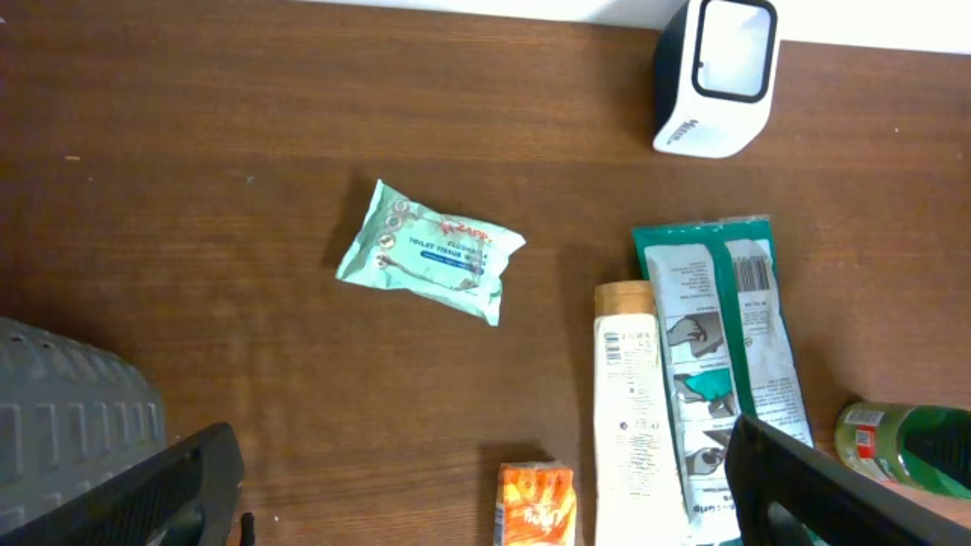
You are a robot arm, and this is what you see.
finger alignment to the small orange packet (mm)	right by 37, then down by 233
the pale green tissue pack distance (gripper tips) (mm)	280
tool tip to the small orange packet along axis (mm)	179
